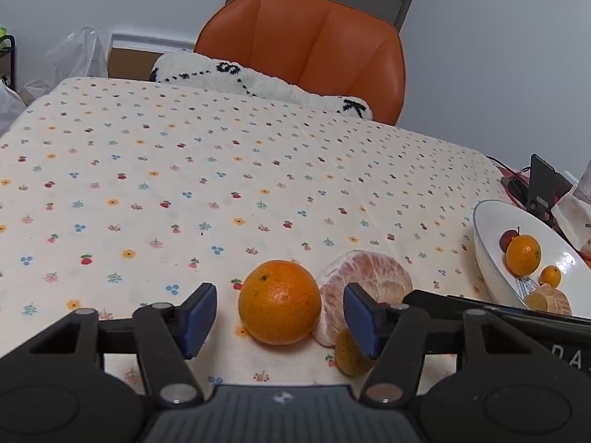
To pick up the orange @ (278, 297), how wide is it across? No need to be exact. My estimate is 4 cm.
